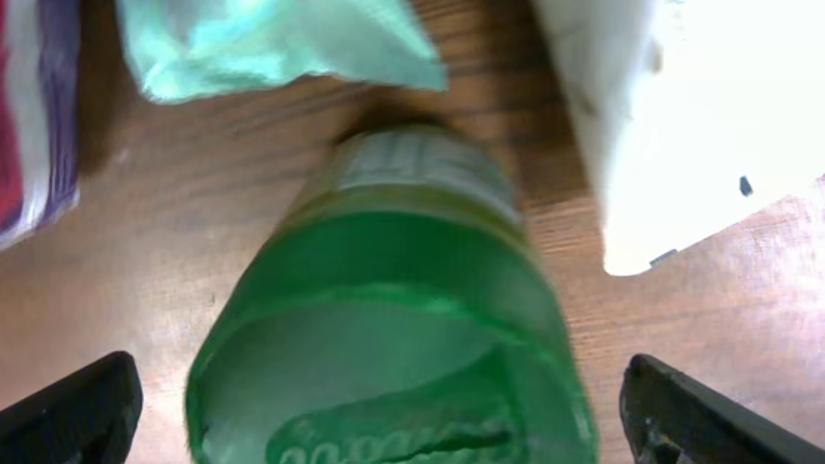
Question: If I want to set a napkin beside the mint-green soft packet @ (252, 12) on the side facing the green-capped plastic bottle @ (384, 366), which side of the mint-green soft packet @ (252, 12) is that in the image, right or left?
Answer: right

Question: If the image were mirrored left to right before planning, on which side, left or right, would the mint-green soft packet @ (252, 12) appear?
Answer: right

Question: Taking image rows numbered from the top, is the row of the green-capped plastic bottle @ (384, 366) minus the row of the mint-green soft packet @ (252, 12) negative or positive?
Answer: positive

